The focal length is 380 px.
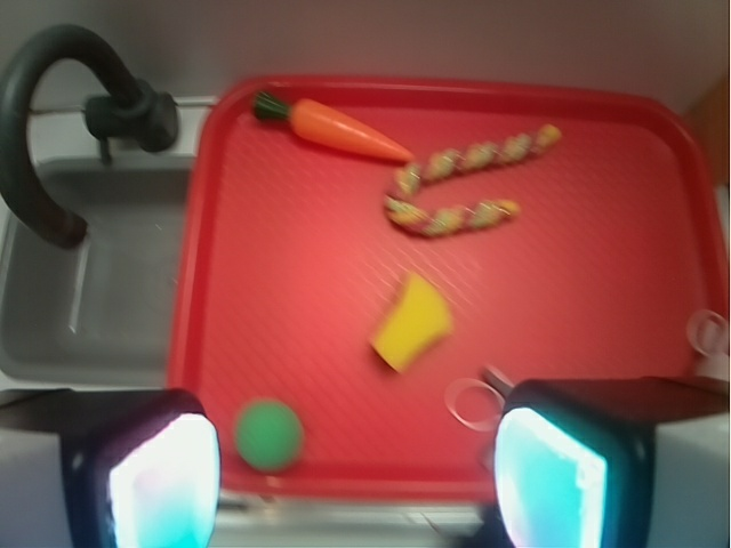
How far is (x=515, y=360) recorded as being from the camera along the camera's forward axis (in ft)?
1.018

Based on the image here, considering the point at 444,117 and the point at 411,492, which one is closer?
the point at 411,492

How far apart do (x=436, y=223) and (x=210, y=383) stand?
229 mm

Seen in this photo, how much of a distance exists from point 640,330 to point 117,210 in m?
0.483

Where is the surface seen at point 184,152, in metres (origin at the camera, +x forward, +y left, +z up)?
(0.348, 0.153, 0.119)

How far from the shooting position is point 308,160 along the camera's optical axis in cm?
34.3

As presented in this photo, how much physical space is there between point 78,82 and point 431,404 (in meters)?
0.447

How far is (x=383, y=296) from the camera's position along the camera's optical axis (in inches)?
12.56

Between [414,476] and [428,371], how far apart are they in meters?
0.080

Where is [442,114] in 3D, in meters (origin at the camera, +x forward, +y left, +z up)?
(0.358, -0.092, 0.159)

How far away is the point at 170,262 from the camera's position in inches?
12.75

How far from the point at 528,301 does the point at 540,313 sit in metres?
0.014

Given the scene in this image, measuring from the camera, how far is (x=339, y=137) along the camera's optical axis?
33.7 centimetres

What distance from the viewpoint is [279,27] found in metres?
0.319

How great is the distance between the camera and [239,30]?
0.320 meters

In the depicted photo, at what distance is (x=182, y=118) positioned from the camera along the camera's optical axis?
357 mm

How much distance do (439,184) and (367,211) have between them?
72 millimetres

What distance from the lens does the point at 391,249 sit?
32.8cm

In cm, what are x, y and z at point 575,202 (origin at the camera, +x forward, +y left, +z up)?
(34.3, -21.3, 7.2)
